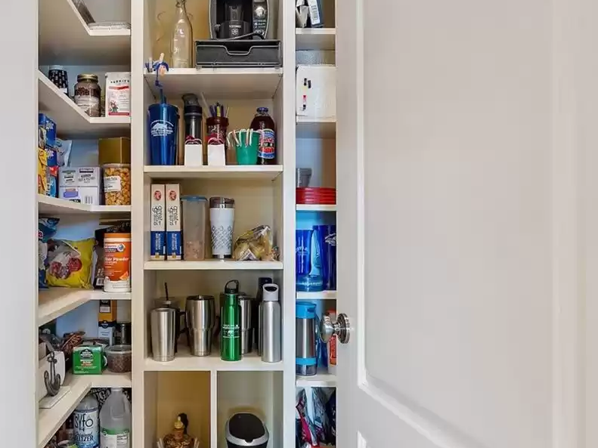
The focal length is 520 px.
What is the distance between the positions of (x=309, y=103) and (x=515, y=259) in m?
1.33

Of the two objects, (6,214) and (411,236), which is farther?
(6,214)

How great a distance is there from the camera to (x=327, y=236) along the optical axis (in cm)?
198

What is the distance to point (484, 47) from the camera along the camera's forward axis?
0.68 metres

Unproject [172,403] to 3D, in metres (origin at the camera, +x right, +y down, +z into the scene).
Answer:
(-0.53, 0.74, 2.10)

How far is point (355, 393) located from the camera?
3.52 feet

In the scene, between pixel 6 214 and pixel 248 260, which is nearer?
pixel 6 214

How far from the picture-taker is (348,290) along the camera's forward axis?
43.4 inches

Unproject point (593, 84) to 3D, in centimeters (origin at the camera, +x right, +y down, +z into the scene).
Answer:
(27, -13, 55)

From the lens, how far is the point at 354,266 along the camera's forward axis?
1.07 m

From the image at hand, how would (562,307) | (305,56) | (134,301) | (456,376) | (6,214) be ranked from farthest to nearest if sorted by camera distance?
(305,56) → (134,301) → (6,214) → (456,376) → (562,307)

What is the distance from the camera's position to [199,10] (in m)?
2.12

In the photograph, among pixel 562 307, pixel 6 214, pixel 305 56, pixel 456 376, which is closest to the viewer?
pixel 562 307

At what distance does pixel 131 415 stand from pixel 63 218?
78 centimetres

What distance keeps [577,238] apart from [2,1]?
1.13 m

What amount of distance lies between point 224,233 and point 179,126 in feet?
1.45

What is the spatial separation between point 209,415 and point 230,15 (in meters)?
1.57

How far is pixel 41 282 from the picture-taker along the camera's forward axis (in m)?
1.65

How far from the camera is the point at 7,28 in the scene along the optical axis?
104 cm

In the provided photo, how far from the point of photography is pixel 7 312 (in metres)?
1.05

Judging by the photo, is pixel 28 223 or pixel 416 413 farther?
pixel 28 223

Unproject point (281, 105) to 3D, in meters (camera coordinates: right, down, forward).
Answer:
(-0.08, -0.43, 1.89)

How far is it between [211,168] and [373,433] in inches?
42.3
